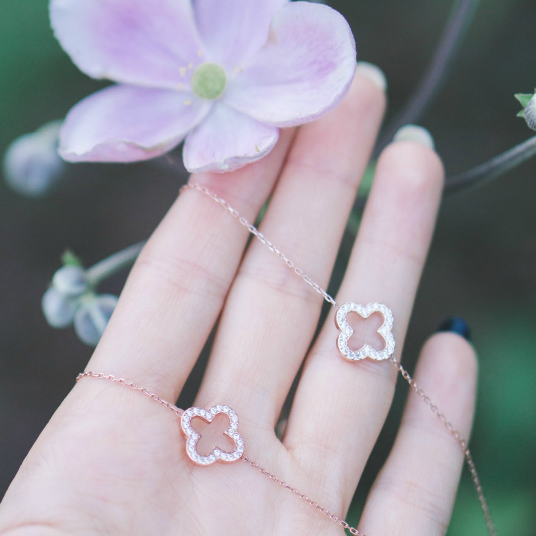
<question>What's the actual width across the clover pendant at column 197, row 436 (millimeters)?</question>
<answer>Something like 14 millimeters.</answer>
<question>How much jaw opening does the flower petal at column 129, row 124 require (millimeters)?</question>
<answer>The flower petal at column 129, row 124: about 16 millimeters.</answer>
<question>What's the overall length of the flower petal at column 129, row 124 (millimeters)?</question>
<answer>I'd guess 33 millimeters.</answer>
